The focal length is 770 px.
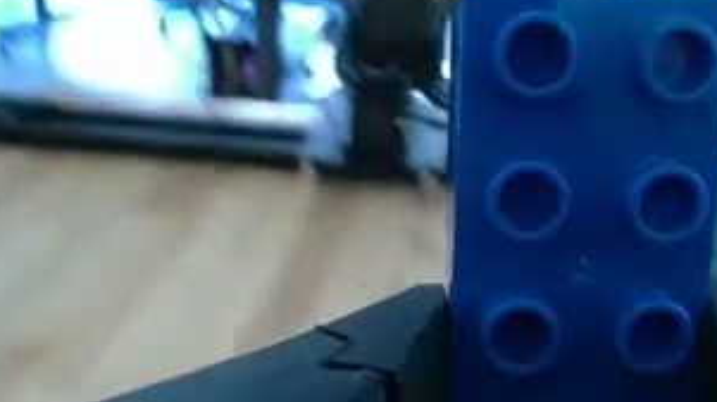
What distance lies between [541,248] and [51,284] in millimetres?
489

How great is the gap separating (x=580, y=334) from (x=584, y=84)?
30 millimetres

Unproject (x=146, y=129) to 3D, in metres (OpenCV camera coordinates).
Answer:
(-0.192, -0.066, 0.756)

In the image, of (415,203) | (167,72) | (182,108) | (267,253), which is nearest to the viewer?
(267,253)

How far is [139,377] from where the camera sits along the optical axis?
442 mm

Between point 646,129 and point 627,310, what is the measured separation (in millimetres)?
22

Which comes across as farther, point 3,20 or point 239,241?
point 3,20

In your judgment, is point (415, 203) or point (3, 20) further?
point (3, 20)

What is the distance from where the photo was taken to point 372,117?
0.697 m

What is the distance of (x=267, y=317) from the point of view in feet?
1.637

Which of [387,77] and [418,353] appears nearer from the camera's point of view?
[418,353]

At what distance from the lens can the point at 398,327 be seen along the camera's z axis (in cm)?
8.1

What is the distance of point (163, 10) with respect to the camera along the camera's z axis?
431.1 cm

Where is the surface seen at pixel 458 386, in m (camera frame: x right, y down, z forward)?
(0.010, 0.018, 0.075)

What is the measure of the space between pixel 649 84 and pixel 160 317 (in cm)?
44.4

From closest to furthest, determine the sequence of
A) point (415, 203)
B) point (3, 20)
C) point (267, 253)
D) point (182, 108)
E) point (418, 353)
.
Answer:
point (418, 353) → point (267, 253) → point (415, 203) → point (182, 108) → point (3, 20)

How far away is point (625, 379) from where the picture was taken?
0.089m

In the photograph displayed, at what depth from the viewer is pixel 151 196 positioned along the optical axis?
0.655m

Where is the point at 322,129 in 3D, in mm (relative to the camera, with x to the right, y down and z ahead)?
(-31, -68, 753)

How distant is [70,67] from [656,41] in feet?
12.887

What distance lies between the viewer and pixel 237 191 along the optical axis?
0.671 m

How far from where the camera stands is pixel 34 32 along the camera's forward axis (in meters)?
4.214

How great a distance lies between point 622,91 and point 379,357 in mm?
42
